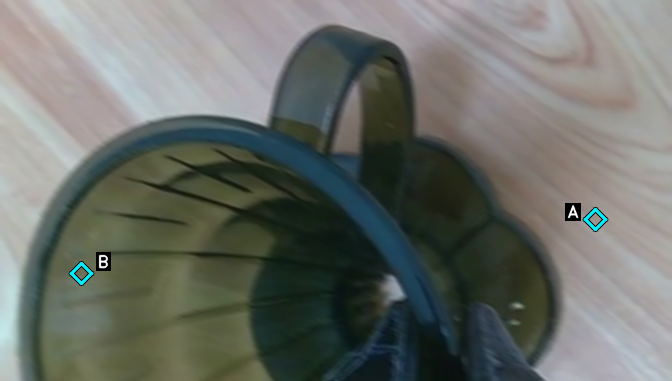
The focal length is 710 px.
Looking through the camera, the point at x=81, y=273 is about 6.5 inches away.
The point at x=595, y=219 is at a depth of 7.9 inches.
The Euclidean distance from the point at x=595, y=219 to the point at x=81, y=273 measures 5.3 inches.
